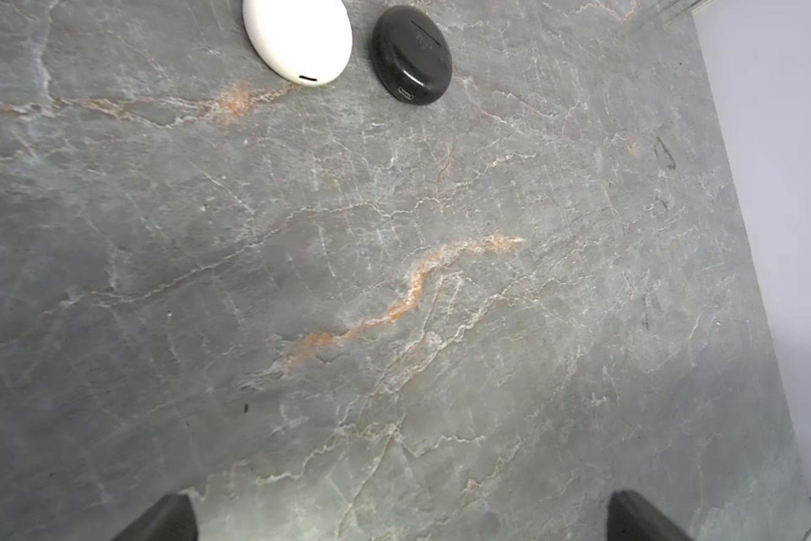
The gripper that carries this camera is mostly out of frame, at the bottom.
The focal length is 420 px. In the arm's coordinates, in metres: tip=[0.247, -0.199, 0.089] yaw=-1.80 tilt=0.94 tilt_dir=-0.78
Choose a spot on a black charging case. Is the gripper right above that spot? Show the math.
Black charging case: at (406, 50)
Where the gripper would land: (265, 483)
Error right in the image ~ 0.048 m
Error up in the image ~ 0.192 m
Image right, in the arm's axes = (cos(yaw), sin(yaw)) = (cos(-1.80), sin(-1.80)) = (-0.227, -0.974)
Image up, in the arm's axes = (-sin(yaw), cos(yaw)) = (0.974, -0.227)
Move = error right * image right + error up * image up = 0.048 * (-0.227, -0.974) + 0.192 * (0.974, -0.227) = (0.176, -0.090) m
New position = tip + move = (0.247, -0.199) + (0.176, -0.090) = (0.423, -0.289) m
Length of the move = sqrt(0.176**2 + (-0.090)**2) = 0.198 m
Lined up (within 0.02 m)? 0.198 >= 0.02, so no
